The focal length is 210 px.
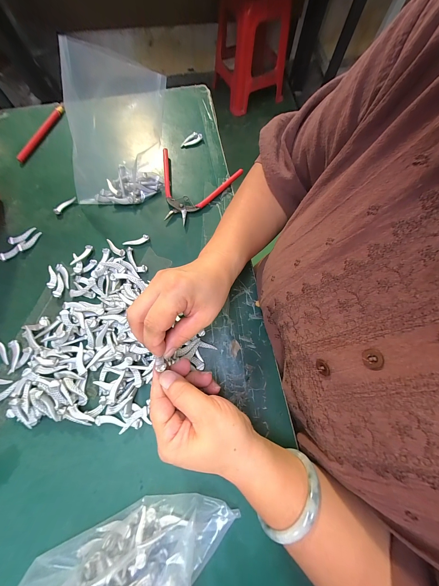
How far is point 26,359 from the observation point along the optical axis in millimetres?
270

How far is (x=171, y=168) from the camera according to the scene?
1.218 ft

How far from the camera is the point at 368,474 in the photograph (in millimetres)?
153

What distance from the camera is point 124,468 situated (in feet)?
0.785

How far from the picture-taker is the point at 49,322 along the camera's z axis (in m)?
0.280

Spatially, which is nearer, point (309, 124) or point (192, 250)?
point (309, 124)

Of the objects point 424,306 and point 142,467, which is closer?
point 424,306

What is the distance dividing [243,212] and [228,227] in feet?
0.096

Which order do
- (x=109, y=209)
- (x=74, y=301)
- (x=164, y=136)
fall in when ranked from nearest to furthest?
(x=74, y=301), (x=109, y=209), (x=164, y=136)

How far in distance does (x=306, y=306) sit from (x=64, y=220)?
372 millimetres

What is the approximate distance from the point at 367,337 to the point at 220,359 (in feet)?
0.539

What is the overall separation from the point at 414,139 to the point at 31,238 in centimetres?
44.3

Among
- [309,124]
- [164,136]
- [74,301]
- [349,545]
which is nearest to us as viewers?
[349,545]

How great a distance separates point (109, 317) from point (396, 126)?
0.319 meters

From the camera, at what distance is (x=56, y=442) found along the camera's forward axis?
247 mm

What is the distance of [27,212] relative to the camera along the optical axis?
0.339 metres

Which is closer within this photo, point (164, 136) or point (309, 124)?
point (309, 124)

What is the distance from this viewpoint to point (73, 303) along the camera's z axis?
0.290m

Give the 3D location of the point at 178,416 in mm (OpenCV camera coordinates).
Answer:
(-35, 106, 186)

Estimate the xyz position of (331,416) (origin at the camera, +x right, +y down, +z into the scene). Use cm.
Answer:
(8.9, 9.9, 17.2)

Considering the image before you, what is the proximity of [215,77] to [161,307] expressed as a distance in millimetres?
1974

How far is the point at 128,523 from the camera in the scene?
21.7 cm

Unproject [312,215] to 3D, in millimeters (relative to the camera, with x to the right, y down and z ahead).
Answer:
(85, -71, 198)
